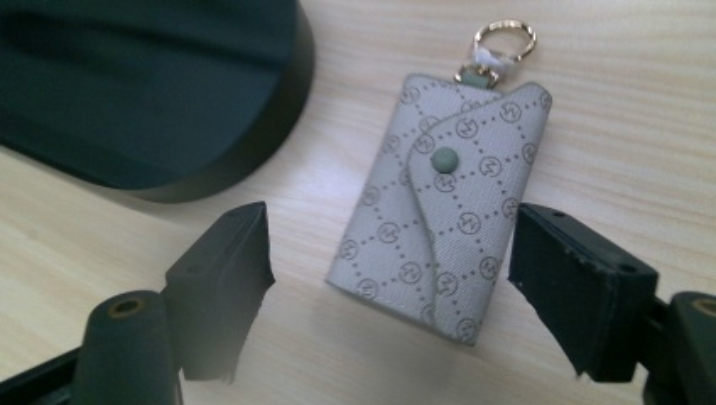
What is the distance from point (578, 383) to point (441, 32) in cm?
17.0

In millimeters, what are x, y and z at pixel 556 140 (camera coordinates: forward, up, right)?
(164, 28, 89)

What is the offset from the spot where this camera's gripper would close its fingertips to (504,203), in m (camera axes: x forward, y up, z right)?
(0.028, 0.006, 0.047)

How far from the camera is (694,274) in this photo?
14.3cm

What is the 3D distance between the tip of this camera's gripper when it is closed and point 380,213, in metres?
0.038

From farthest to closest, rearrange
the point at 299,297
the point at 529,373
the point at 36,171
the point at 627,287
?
1. the point at 36,171
2. the point at 299,297
3. the point at 529,373
4. the point at 627,287

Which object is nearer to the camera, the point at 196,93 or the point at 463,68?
the point at 463,68

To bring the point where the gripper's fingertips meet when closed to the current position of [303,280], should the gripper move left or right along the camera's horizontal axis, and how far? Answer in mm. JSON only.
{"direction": "left", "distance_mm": 34}

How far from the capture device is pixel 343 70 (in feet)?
0.633

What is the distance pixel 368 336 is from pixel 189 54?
0.606 feet

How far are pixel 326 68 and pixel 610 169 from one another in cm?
14.3

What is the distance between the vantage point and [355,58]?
0.193 meters

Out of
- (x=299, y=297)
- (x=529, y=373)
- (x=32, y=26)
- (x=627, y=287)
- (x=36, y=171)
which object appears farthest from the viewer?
(x=32, y=26)

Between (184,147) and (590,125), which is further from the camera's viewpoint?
(184,147)

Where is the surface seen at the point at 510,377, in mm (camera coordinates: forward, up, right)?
(147, -71, 62)

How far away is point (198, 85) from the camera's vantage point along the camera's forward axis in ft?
0.678

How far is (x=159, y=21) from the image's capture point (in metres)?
0.223

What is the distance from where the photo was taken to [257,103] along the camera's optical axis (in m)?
0.196

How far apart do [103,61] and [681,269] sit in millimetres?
318

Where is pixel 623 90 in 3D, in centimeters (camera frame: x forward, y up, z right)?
(16.3, 5.0, 12.0)

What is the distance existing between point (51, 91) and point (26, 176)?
5.5 centimetres

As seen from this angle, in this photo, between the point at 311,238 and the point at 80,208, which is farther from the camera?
the point at 80,208

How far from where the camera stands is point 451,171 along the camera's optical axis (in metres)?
0.143

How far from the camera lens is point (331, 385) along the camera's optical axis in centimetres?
15.9

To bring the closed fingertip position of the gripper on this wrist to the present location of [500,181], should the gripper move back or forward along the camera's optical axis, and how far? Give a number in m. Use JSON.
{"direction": "forward", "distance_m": 0.029}

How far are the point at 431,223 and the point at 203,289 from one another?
9.2cm

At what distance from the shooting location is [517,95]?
14.7cm
